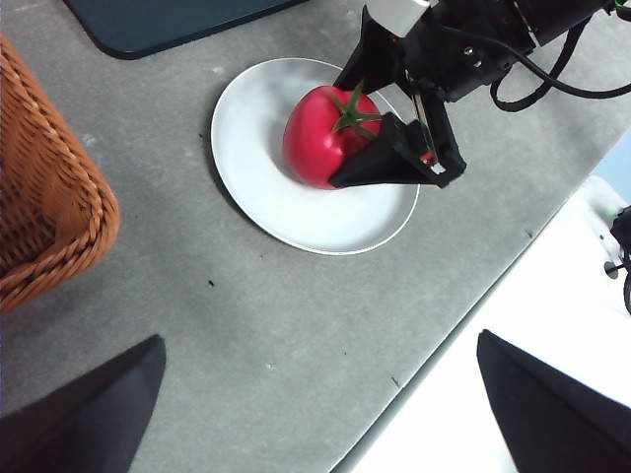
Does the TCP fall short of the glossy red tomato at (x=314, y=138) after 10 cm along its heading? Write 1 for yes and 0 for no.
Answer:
1
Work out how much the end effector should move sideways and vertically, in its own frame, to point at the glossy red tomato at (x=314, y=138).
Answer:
Go 0.8 cm to the left and 2.3 cm up.
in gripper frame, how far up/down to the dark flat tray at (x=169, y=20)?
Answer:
The gripper's vertical error to the dark flat tray at (x=169, y=20), expressed in its own frame, is 11.0 cm up.
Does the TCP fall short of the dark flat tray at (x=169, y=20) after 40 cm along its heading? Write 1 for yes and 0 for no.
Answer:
0
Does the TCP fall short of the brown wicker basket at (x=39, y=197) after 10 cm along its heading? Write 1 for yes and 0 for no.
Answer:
1
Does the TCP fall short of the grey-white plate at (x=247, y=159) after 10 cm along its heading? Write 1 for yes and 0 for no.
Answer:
1
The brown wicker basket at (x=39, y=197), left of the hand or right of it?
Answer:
Left for the brown wicker basket at (x=39, y=197).
